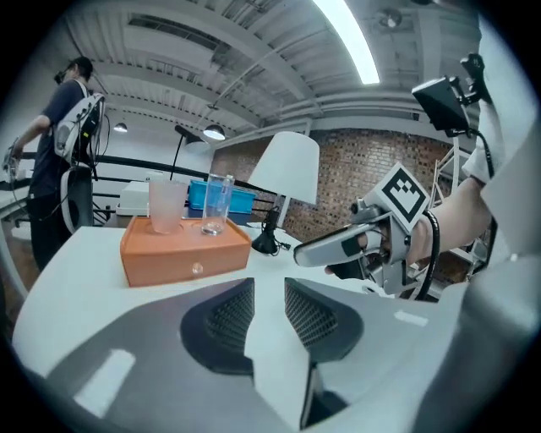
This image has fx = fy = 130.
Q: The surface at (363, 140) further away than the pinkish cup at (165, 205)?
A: Yes
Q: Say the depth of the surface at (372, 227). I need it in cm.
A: The surface at (372, 227) lies at roughly 12.9 cm from the camera.
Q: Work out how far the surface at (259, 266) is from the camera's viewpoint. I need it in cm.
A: From the viewpoint of this photo, the surface at (259, 266) is 32.0 cm away.
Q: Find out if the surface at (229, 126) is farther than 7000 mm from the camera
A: No
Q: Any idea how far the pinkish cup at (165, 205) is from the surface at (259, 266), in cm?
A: The pinkish cup at (165, 205) and the surface at (259, 266) are 25.7 cm apart.
